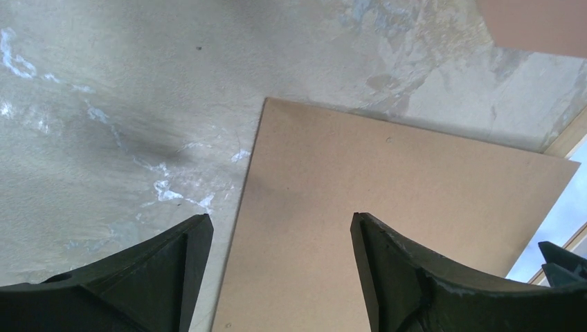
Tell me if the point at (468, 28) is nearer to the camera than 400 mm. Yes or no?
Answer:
Yes
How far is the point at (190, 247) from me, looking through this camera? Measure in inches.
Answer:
Approx. 4.6 in
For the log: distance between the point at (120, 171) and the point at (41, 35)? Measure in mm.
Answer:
Approx. 67 mm
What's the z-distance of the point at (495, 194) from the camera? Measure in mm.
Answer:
Approx. 316 mm
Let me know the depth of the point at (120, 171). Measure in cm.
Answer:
Approx. 15.5 cm
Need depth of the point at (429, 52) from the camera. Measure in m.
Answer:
Approx. 0.209 m
